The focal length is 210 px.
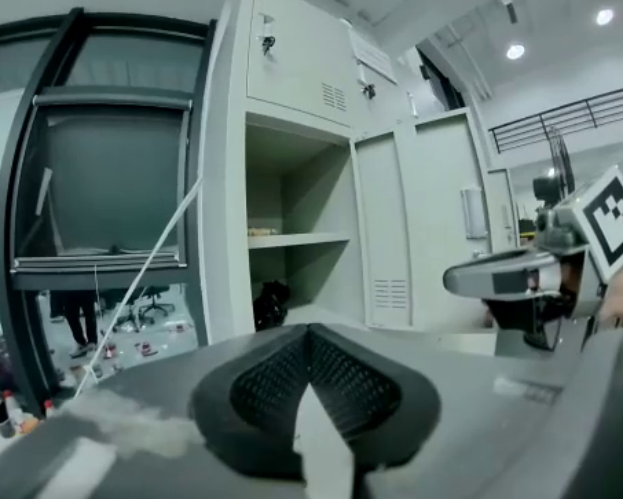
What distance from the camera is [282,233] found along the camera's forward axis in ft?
2.423

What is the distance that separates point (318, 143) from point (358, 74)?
0.255 metres

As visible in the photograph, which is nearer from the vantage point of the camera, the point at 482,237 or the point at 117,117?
the point at 482,237

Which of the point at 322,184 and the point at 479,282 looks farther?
the point at 322,184

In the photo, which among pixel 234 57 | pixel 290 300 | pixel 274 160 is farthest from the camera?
pixel 290 300

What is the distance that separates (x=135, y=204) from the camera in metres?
0.696

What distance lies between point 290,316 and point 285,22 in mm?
734

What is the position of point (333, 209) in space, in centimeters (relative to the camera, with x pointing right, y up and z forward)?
(5.7, 10.0, 51.8)

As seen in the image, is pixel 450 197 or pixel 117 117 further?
pixel 117 117

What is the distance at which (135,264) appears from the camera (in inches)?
28.05

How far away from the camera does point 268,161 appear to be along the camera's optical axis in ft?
1.789

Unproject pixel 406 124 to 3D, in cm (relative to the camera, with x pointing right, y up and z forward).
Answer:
(19.1, 23.9, 34.3)

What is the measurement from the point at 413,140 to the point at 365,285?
0.306 meters

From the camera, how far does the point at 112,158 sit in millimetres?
608

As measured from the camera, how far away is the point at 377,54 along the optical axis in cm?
49.7

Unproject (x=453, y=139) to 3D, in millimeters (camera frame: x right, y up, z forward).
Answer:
(266, 193, 310)

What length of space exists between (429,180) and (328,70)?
1.125 feet

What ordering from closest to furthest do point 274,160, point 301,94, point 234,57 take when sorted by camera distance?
point 234,57 → point 301,94 → point 274,160

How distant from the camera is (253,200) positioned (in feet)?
2.208

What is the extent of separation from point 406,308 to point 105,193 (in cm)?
111.8

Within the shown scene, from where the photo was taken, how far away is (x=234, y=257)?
10.99 inches

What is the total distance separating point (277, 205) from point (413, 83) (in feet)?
2.436

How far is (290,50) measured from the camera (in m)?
0.321
